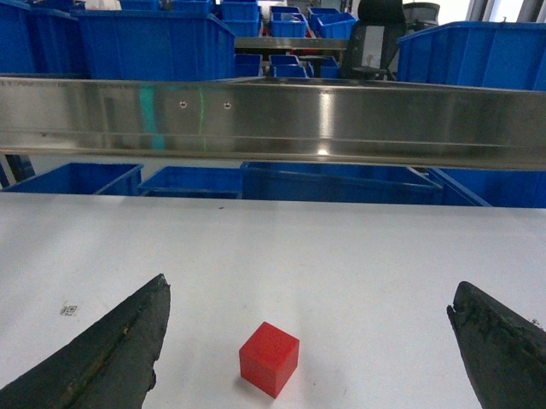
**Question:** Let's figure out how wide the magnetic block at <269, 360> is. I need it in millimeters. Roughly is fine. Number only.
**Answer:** 46

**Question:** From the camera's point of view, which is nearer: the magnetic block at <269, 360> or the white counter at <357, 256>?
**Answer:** magnetic block

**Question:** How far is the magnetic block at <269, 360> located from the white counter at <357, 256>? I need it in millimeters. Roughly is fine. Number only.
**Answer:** 205

